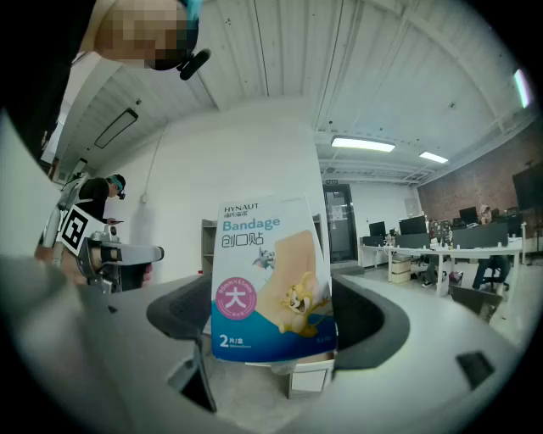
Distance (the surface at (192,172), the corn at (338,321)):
Not in view.
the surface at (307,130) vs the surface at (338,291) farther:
The surface at (307,130).
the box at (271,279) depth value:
79 mm.
